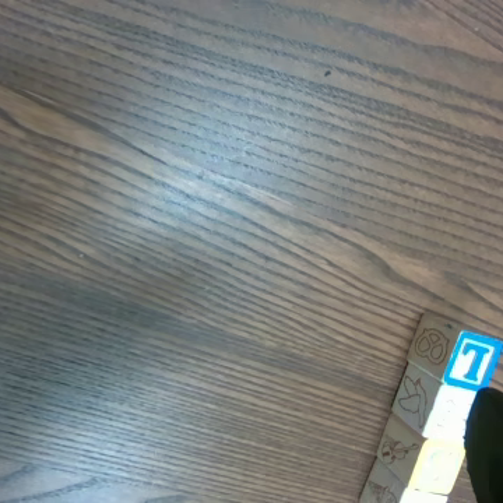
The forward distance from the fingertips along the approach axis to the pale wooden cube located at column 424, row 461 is 96 mm.
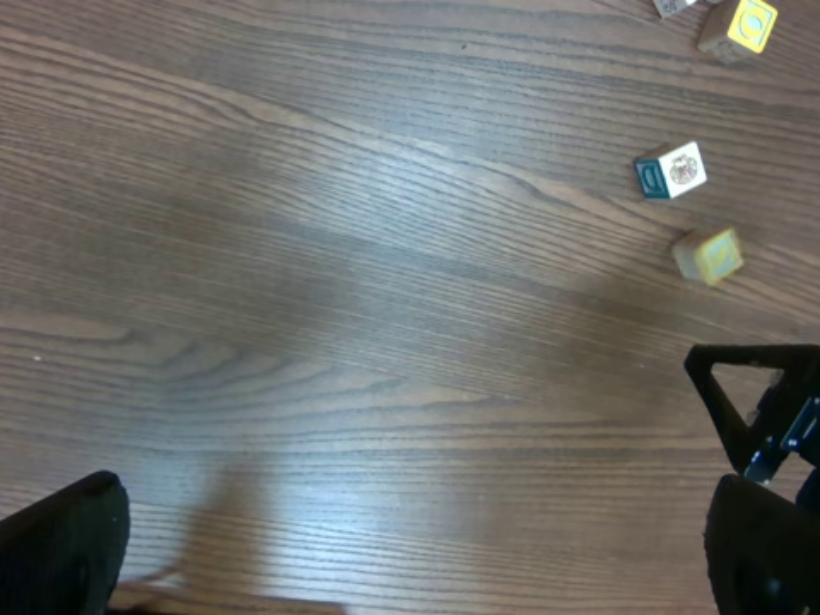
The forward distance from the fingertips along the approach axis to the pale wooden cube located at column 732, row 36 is 337 mm.
